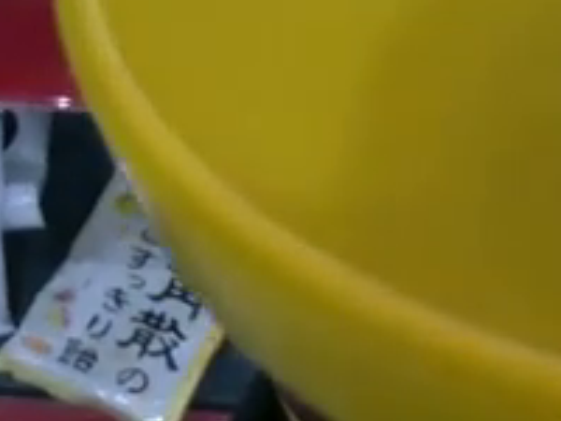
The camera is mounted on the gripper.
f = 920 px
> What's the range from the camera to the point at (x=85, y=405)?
622 mm.
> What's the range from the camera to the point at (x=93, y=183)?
709 mm.
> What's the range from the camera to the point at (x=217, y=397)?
624 mm.
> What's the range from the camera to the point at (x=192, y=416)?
620 mm.
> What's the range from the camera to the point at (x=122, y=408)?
611 mm.
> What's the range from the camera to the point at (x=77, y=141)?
729 mm.
